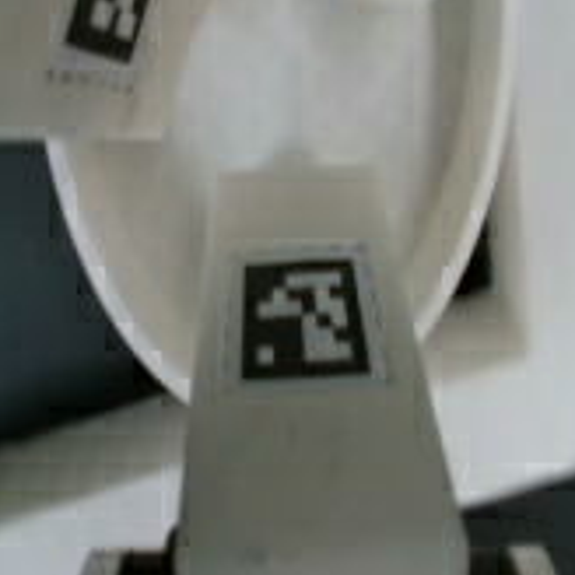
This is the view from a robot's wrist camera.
camera depth of the white side wall @ [566, 359]: 13.4 cm.
straight-line distance the white side wall @ [566, 359] to the round white seat @ [285, 85]: 7.8 cm.
the round white seat @ [285, 85] z-depth: 14.3 cm.
spatial distance the point at [289, 113] to the point at [418, 36]: 3.4 cm.
